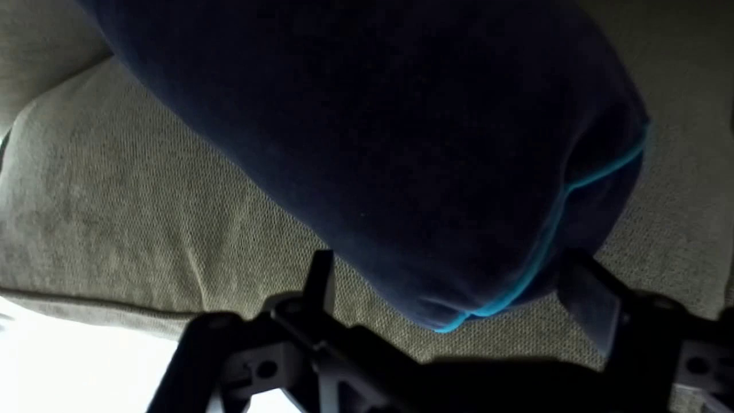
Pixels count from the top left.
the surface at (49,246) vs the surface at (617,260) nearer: surface at (617,260)
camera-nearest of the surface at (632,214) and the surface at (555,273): surface at (555,273)
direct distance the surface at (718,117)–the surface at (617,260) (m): 0.155
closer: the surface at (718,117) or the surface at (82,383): surface at (718,117)
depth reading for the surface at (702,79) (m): 0.339
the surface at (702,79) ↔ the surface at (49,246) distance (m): 0.590
